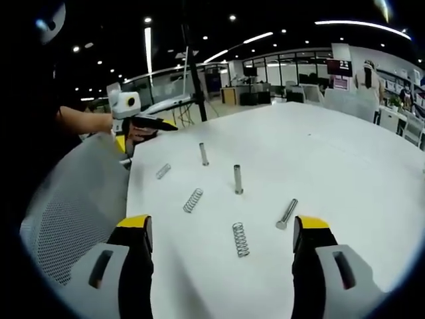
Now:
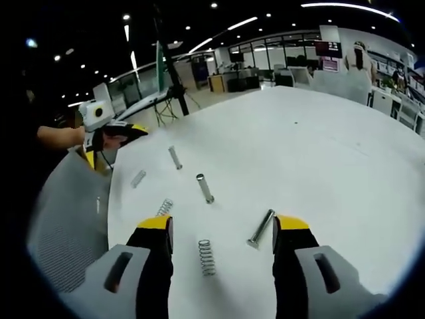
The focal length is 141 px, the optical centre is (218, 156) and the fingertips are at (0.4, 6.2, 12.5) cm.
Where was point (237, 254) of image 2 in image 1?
[268, 235]
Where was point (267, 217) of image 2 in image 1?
[291, 204]
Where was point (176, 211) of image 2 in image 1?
[206, 199]
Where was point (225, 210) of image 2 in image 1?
[253, 200]
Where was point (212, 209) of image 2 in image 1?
[241, 198]
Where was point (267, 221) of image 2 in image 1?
[292, 207]
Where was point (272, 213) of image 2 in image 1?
[296, 202]
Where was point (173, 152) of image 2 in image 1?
[203, 148]
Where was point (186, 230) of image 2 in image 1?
[218, 216]
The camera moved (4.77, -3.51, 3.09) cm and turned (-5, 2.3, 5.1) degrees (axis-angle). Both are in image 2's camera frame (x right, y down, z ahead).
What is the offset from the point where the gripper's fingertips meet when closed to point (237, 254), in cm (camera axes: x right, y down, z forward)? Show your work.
Match in image 1: (268, 235)
Lens distortion: too large to triangulate
Depth by eye ≈ 14.7 cm
Right of the camera ≈ 2.4 cm
Down from the camera ≈ 12.4 cm
From the fingertips = (right, down, depth) - fingertips = (2.4, 12.4, 14.7) - (0.4, 6.2, 12.5) = (2.0, 6.2, 2.2) cm
Between the fingers? no
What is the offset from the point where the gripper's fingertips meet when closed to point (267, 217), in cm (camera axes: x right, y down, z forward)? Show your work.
Match in image 1: (291, 204)
Lens distortion: significant, but it mostly cancels in the depth
With the camera's turn undone = (291, 204) rotated by (5, -2.3, -5.1) degrees = (286, 184)
Disparity in y = 184 - 217 = -33 px
Pixels from centre = 184 - 156 = 28 px
Depth = (focal length × move down - pixels from centre × move ahead) / disparity = (141 × (-3.51) - 28 × 3.09) / (-33) = (-494.91 - 86.52) / (-33) = -581.43 / (-33) = 17.6 cm
Right of the camera ≈ 6.8 cm
Down from the camera ≈ 8.6 cm
From the fingertips = (right, down, depth) - fingertips = (6.8, 8.6, 17.6) - (0.4, 6.2, 12.5) = (6.4, 2.4, 5.1) cm
Between the fingers? no
